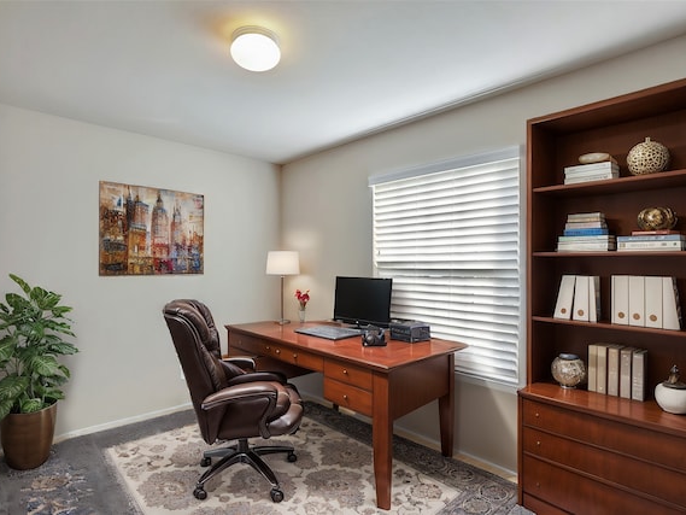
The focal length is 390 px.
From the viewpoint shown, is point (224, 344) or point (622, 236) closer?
point (622, 236)

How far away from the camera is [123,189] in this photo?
10.5 feet

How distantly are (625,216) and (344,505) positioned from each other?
84.7 inches

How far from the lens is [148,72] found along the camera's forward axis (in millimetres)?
2230

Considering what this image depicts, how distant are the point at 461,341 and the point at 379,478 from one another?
110 centimetres

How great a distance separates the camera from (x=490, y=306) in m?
2.64

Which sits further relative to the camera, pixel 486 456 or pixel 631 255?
pixel 486 456

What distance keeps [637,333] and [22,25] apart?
3.38m

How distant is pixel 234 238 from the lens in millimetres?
3925

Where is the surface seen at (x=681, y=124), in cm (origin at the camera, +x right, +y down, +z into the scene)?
(163, -64, 195)

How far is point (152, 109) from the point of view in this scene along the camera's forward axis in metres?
2.76

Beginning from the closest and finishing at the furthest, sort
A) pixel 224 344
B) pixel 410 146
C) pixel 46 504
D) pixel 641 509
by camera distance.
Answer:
pixel 641 509 → pixel 46 504 → pixel 410 146 → pixel 224 344

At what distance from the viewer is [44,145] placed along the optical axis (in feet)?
9.26

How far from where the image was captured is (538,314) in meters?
2.25

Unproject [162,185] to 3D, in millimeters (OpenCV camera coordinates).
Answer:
(-1606, -641, 3420)

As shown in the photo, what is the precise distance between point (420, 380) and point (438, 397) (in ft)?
0.94

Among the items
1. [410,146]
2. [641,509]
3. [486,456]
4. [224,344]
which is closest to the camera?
[641,509]

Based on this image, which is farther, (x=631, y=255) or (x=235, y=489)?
(x=235, y=489)

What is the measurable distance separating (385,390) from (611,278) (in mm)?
1292

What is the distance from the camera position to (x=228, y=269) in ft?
12.7

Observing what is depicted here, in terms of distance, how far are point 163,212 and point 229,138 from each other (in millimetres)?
883

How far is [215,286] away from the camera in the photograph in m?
3.76

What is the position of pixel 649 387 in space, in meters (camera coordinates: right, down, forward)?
(1.52, 0.65, 2.01)
